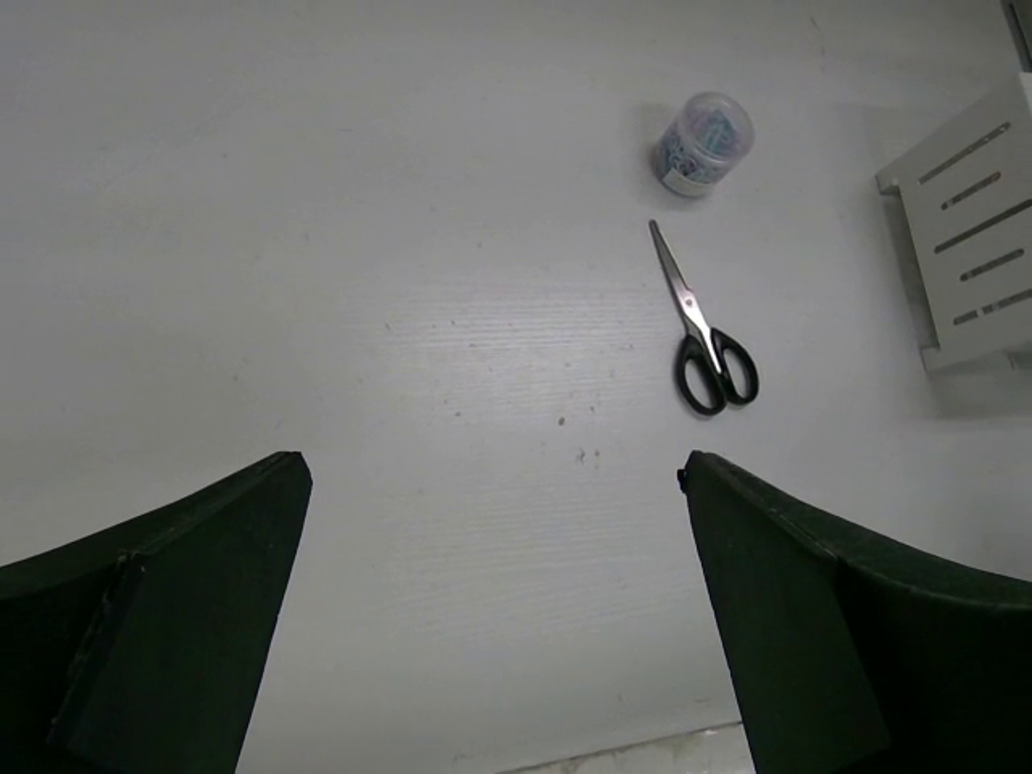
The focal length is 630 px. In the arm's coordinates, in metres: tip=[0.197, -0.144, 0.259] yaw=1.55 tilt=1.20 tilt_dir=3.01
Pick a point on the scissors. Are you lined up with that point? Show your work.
Scissors: pixel (694, 315)
Where the gripper would land if it went straight down: (405, 539)
Gap right in the image ≈ 0.207 m
Gap up in the image ≈ 0.165 m
Image right, in the arm's axes = (cos(yaw), sin(yaw)) = (cos(1.55), sin(1.55)) = (0.021, 1.000)
Image up, in the arm's axes = (-sin(yaw), cos(yaw)) = (-1.000, 0.021)
Move = gap right × image right + gap up × image up = 0.207 × (0.021, 1.000) + 0.165 × (-1.000, 0.021) = (-0.161, 0.210) m
New position = tip + move = (0.197, -0.144) + (-0.161, 0.210) = (0.036, 0.066) m
Length of the move = √((-0.161)² + 0.210²) = 0.265 m
Lined up (within 0.02 m)? 0.265 ≥ 0.02, so no
